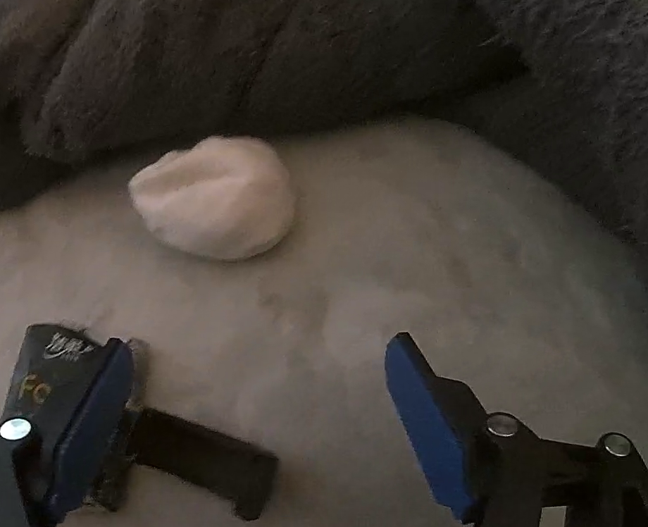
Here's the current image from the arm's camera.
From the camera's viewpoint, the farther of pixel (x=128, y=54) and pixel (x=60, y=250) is pixel (x=60, y=250).
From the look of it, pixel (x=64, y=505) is 5.9 cm from the camera.
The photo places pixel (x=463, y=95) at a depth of 19.7 cm.
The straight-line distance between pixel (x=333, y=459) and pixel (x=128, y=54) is 18.0 cm.
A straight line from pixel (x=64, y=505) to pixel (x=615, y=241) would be 21.1 cm long.
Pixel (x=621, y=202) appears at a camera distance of 12.8 cm.
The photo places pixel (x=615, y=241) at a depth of 16.2 cm.
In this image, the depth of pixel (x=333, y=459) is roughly 13.1 cm.
